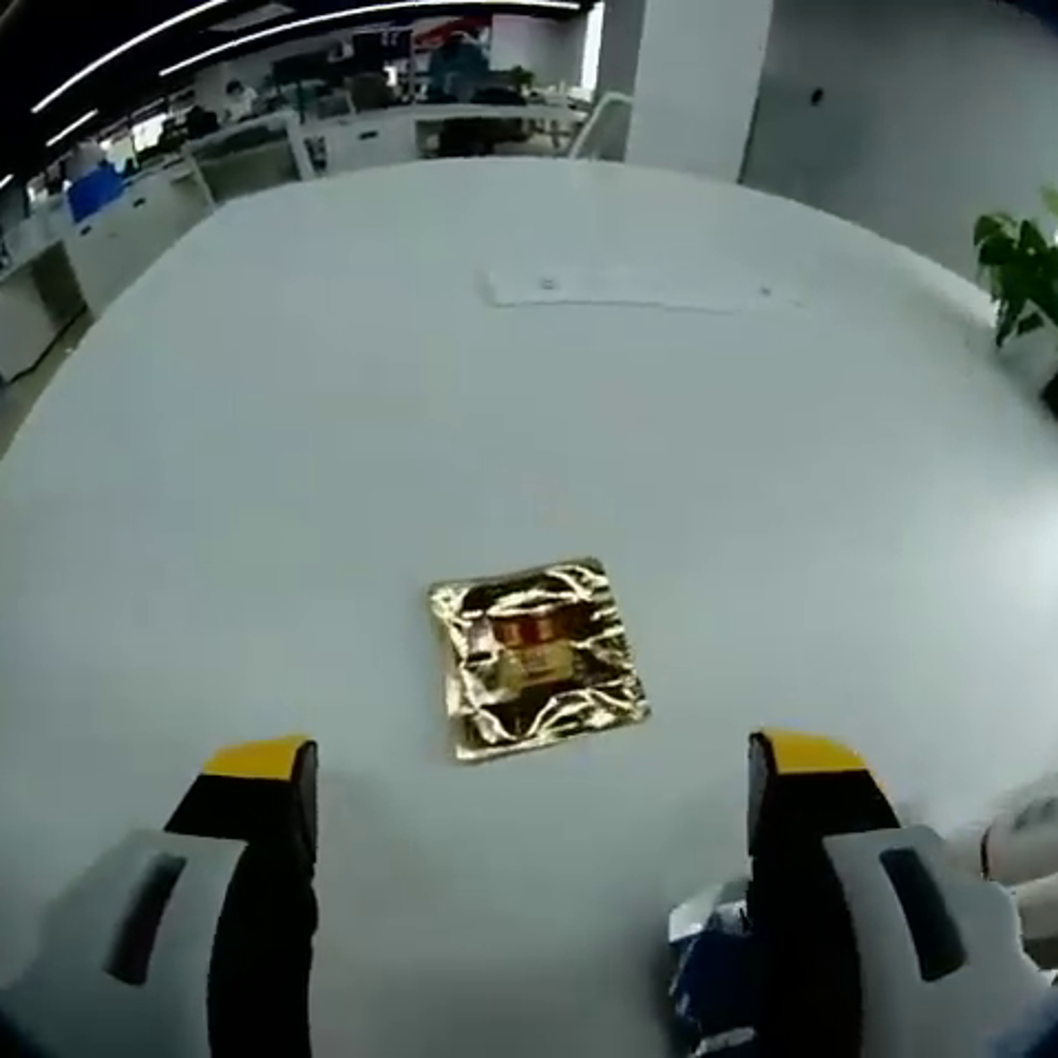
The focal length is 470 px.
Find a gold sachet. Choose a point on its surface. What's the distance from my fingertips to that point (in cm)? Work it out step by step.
Where the fingertips would meet: pixel (521, 705), depth ≈ 12.4 cm
Gold sachet: pixel (544, 676), depth ≈ 14.8 cm
Forward = object depth - fingertip depth = 14.8 - 12.4 = 2.4 cm
Right of the fingertips ≈ 0.7 cm
Down from the fingertips ≈ -0.1 cm
Distance = sqrt(forward^2 + right^2 + down^2) = sqrt(2.4^2 + 0.7^2 + (-0.1)^2) = 2.5 cm
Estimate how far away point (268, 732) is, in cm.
13.1
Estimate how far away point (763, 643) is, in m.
0.159
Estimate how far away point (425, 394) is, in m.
0.230
